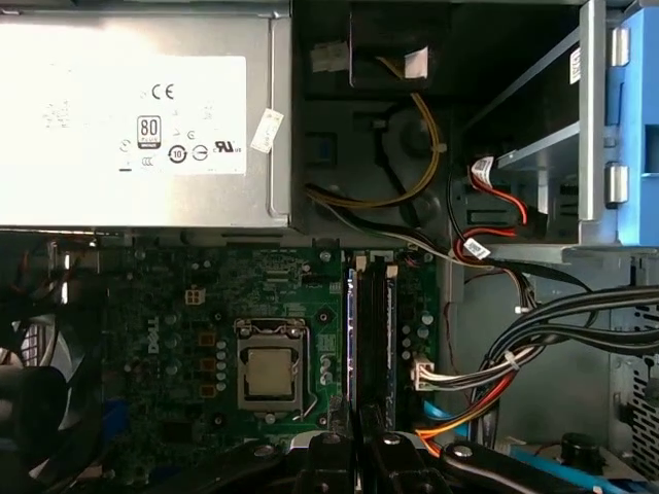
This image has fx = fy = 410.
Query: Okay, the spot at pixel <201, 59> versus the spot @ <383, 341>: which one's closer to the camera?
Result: spot at pixel <201, 59>
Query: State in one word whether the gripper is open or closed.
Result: Closed
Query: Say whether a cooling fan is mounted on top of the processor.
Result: No, the processor is uncovered.
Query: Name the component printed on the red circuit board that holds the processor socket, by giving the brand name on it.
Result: The board is green, not red; it says Dell.
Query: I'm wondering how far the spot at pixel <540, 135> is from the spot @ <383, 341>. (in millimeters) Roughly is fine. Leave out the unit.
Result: 157
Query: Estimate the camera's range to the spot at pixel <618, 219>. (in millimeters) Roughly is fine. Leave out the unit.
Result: 145
